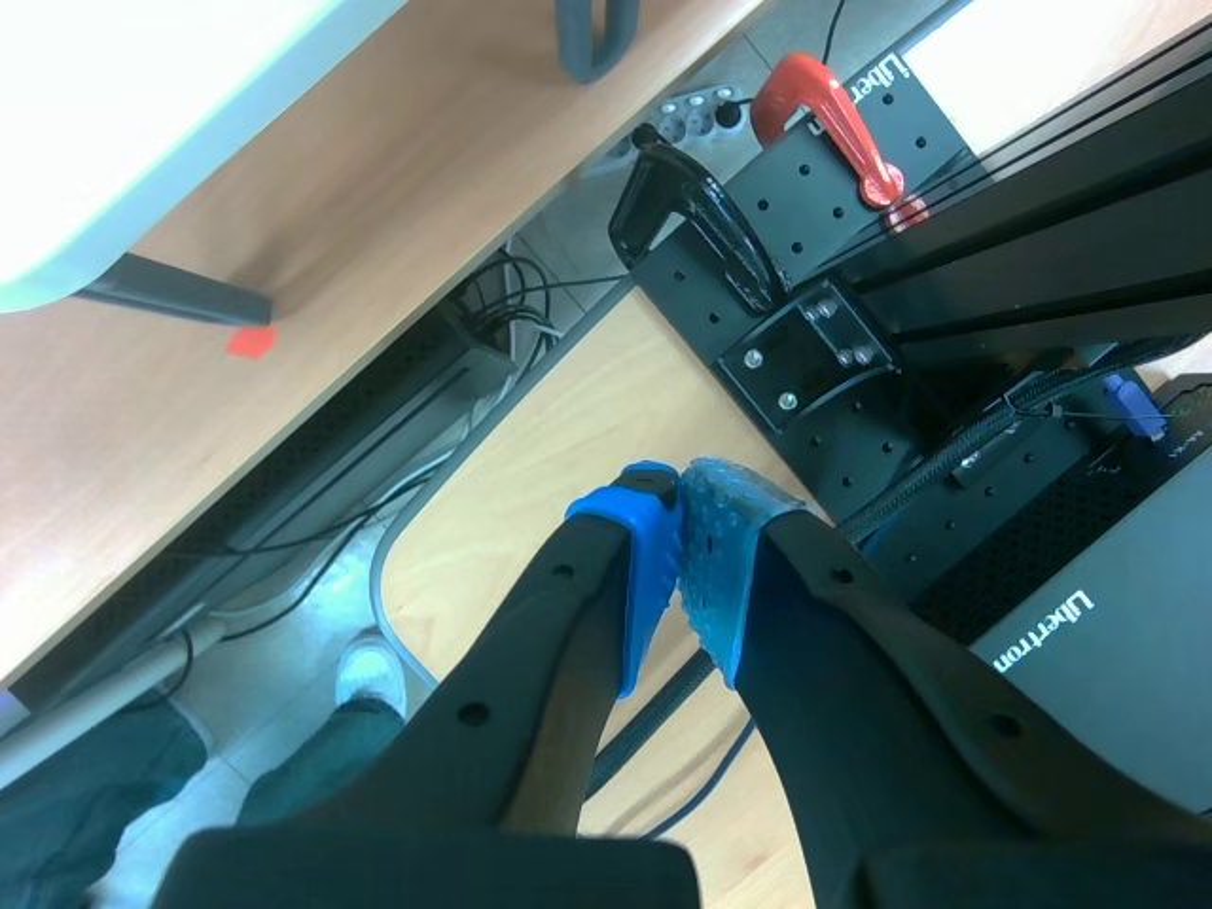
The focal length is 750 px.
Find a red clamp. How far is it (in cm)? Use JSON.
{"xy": [828, 118], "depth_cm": 39.4}
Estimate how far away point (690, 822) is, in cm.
44.4
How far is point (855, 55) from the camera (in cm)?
112.0
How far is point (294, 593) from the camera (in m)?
1.16
